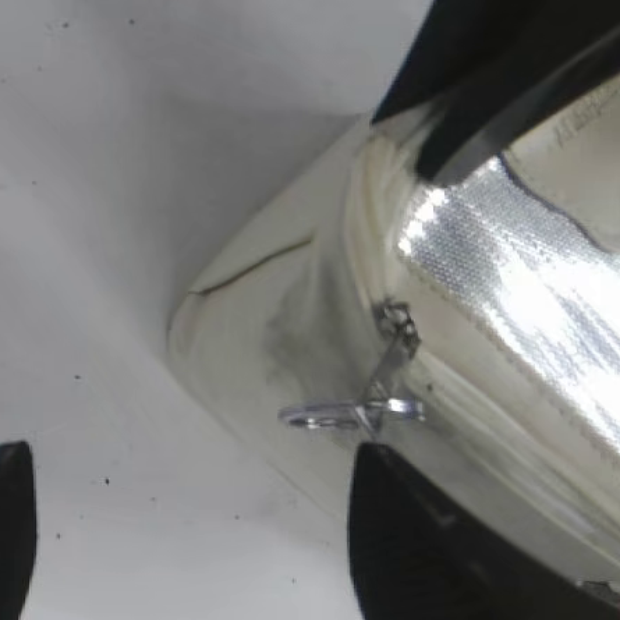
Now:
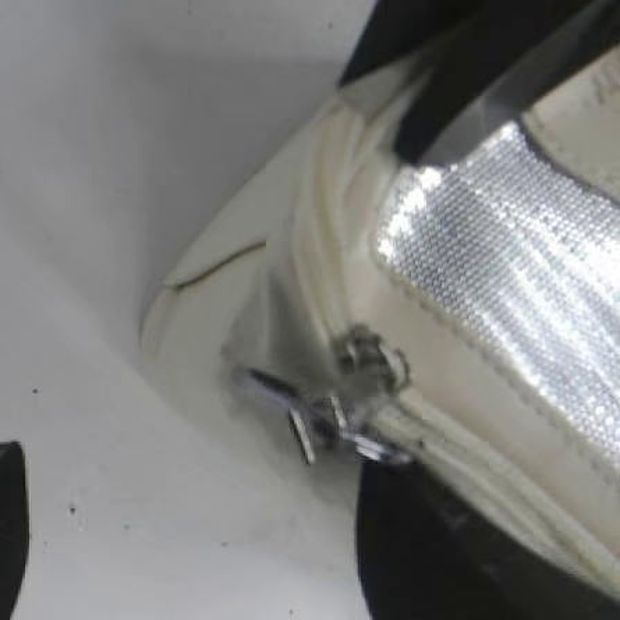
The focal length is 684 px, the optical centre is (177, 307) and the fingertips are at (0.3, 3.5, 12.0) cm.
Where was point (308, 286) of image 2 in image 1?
[356, 263]
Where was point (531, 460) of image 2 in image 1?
[516, 406]
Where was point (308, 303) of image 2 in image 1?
[355, 276]
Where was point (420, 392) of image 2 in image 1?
[428, 350]
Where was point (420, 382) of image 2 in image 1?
[427, 343]
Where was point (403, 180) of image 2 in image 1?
[417, 194]
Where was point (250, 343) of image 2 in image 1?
[296, 316]
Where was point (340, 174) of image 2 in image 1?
[381, 181]
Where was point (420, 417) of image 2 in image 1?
[428, 369]
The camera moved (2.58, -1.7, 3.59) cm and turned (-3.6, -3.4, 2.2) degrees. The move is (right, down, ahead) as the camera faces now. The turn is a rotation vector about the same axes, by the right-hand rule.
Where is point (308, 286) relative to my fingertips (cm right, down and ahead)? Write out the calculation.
Match in image 1: (356, 263)
Lens distortion: small
Corrected for the turn = (356, 263) rotated by (3.6, 3.4, -2.2) degrees = (399, 211)
Shift in x = 399 − 308 = 91 px
Pixels from centre = 399 − 177 = 222 px
Depth = (focal length × move right − pixels from centre × move ahead) ÷ shift = (684 × 2.58 − 222 × 3.59) ÷ 91 = (1764.72 − 796.98) ÷ 91 = 967.74 ÷ 91 = 10.6 cm
Right of the camera = (x − centre x) × depth ÷ focal length = (308 − 177) × 10.6 ÷ 684 = 2.0 cm
Down from the camera = (y − centre y) × depth ÷ focal length = (286 − 307) × 10.6 ÷ 684 = -0.3 cm
From the fingertips = (right, down, depth) − fingertips = (2.0, -0.3, 10.6) − (0.3, 3.5, 12.0) = (1.7, -3.8, -1.4) cm
Between the fingers? no
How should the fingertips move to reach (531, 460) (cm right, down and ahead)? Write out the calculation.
Match in image 1: (516, 406)
Lens distortion: small
Corrected for the turn = (516, 406) rotated by (3.6, 3.4, -2.2) degrees = (569, 351)
Shift in y = 351 − 460 = -109 px
Pixels from centre = 351 − 307 = 44 px
Depth = (focal length × move down − pixels from centre × move ahead) ÷ shift = (684 × (-1.7) − 44 × 3.59) ÷ (-109) = (-1162.8 − 157.96) ÷ (-109) = -1320.76 ÷ (-109) = 12.1 cm
Right of the camera = (x − centre x) × depth ÷ focal length = (531 − 177) × 12.1 ÷ 684 = 6.3 cm
Down from the camera = (y − centre y) × depth ÷ focal length = (460 − 307) × 12.1 ÷ 684 = 2.7 cm
From the fingertips = (right, down, depth) − fingertips = (6.3, 2.7, 12.1) − (0.3, 3.5, 12.0) = (6.0, -0.8, 0.1) cm
Between the fingers? no
